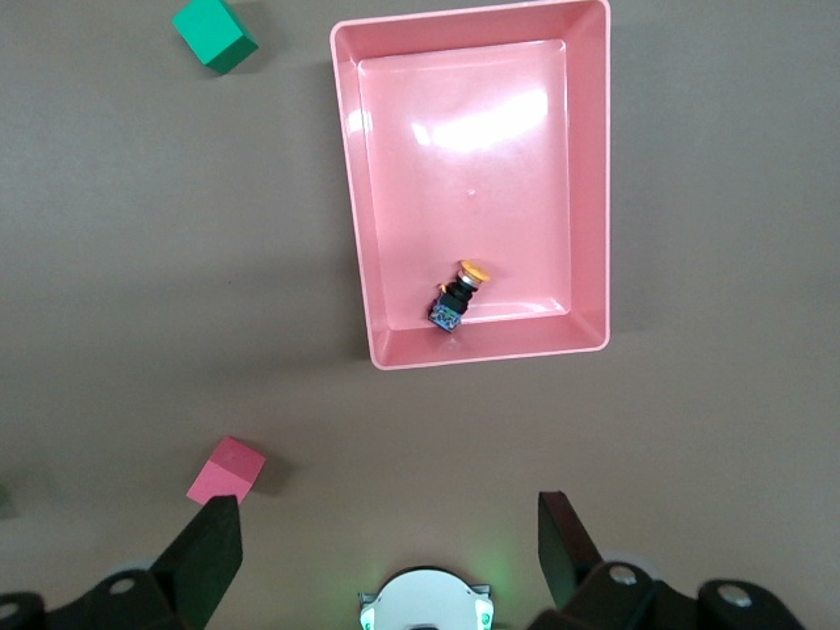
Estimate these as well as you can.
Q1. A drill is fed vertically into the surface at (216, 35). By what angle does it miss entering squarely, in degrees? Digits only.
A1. 3

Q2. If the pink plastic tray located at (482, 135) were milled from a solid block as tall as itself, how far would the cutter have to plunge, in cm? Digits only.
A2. 9.1

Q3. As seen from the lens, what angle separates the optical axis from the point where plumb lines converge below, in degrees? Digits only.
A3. 16

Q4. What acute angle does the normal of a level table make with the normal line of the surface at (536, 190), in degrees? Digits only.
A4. 1

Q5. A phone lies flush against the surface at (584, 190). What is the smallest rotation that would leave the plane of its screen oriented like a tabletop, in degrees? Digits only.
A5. 85

